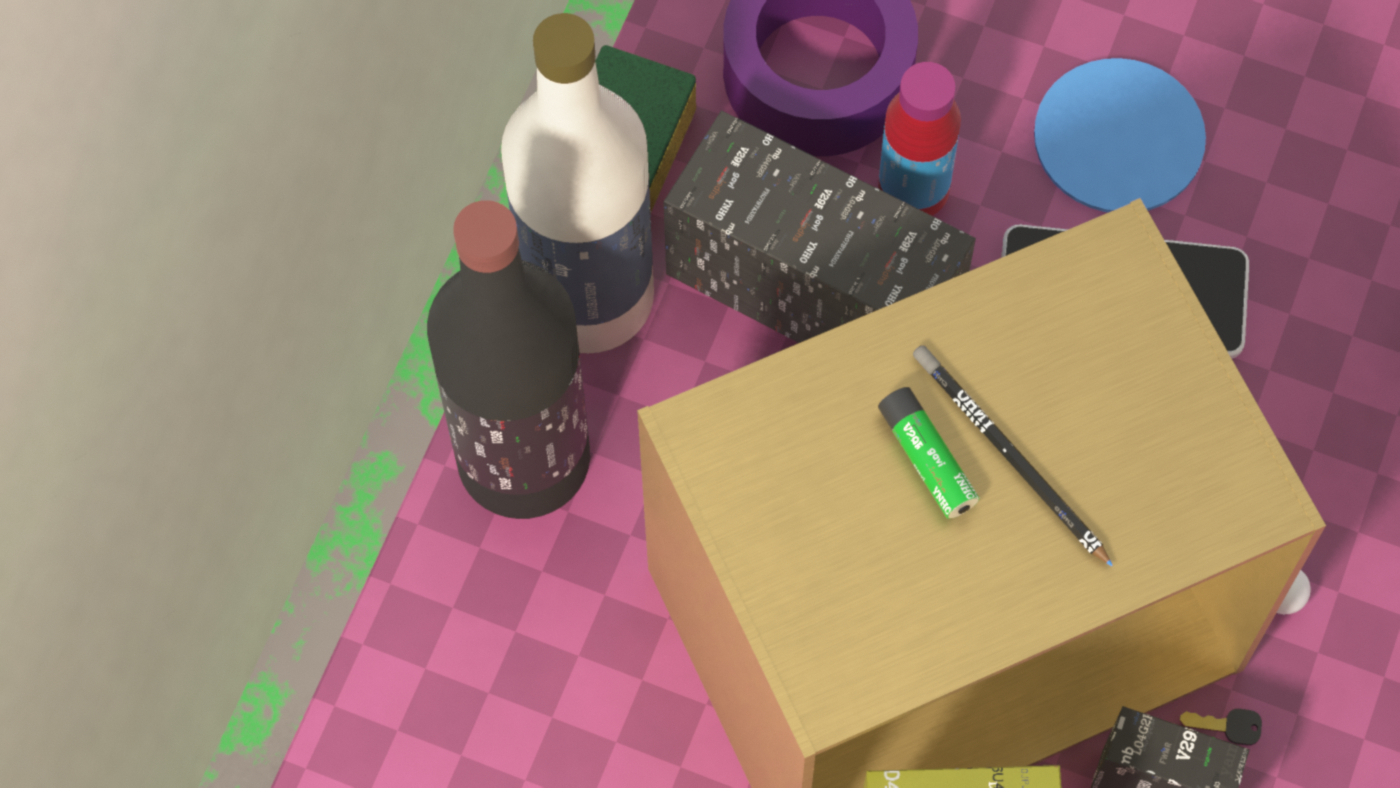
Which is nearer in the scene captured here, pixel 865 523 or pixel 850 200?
pixel 865 523

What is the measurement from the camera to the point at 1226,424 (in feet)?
4.689

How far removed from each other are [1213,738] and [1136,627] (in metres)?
0.120

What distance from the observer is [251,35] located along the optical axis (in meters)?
1.792

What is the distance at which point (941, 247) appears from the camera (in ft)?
5.311

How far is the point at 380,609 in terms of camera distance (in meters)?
1.646

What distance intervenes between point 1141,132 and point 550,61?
45.9 cm

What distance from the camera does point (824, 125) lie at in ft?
5.621

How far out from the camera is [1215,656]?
1.628m

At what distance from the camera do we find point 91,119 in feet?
5.227

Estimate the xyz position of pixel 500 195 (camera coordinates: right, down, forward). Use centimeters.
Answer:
(-16.6, -16.5, 246.7)

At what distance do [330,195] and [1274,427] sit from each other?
0.715m

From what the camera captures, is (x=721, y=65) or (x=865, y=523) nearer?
(x=865, y=523)

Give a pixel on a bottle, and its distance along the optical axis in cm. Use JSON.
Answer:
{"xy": [509, 371], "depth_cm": 148.3}

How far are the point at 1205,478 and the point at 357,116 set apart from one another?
32.89 inches

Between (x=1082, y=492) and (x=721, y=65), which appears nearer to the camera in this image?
(x=1082, y=492)

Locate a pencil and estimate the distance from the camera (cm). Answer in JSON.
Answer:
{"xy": [1011, 453], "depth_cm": 141.7}

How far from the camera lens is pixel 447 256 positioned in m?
2.444

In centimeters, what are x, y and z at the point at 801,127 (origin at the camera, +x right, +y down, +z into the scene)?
(5.9, -15.5, 171.8)
